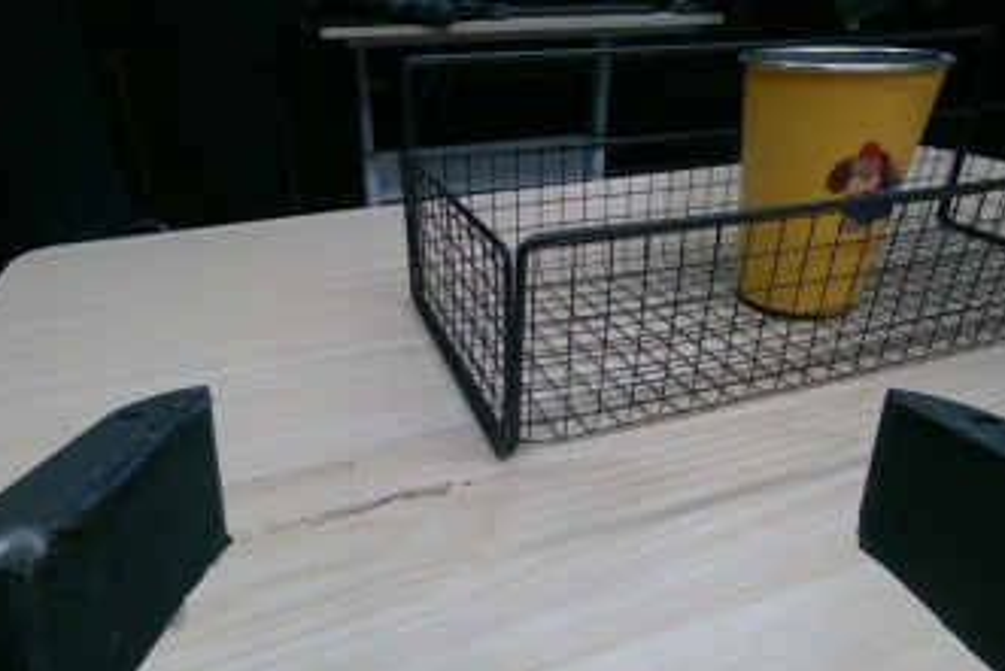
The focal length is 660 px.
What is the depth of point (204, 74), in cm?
141.7
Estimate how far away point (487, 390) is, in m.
0.271
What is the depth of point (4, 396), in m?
0.285
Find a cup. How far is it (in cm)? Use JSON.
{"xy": [839, 98], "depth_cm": 26.5}
